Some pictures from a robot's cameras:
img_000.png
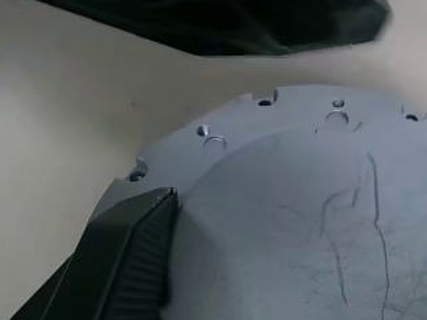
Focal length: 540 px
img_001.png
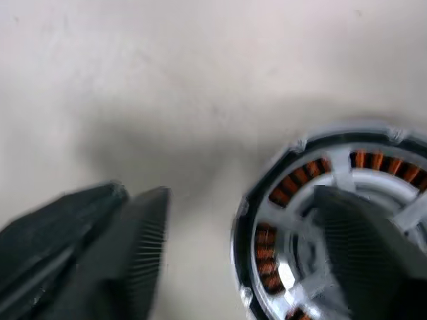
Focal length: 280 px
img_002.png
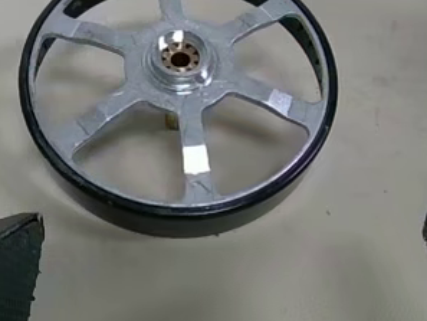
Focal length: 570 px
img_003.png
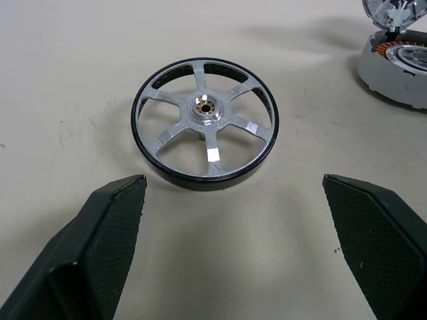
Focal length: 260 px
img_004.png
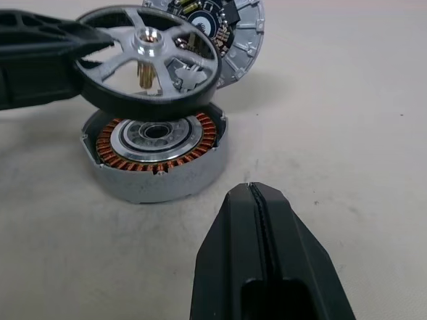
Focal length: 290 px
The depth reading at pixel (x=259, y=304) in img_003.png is 110 mm.
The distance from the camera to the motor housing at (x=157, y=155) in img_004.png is 163 mm.
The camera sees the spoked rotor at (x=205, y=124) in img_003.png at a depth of 148 mm.
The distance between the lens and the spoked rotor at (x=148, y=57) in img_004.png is 142 mm.
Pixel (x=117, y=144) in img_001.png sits 175 mm from the camera.
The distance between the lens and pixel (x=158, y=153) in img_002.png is 162 mm.
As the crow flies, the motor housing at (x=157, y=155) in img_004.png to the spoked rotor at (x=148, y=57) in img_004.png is 53 mm.
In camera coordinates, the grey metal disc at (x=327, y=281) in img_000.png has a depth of 84 mm.
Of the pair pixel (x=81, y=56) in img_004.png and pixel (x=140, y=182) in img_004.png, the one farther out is pixel (x=140, y=182) in img_004.png.
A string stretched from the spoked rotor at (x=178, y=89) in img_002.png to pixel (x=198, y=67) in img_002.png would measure 8 mm.
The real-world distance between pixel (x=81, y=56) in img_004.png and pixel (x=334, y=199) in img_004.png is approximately 151 mm.
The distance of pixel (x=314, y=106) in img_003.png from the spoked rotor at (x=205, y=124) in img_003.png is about 93 mm.
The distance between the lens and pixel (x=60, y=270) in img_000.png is 73 mm.
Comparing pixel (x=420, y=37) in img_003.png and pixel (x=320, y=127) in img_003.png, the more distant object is pixel (x=420, y=37) in img_003.png.
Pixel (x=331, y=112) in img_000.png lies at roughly 108 mm from the camera.
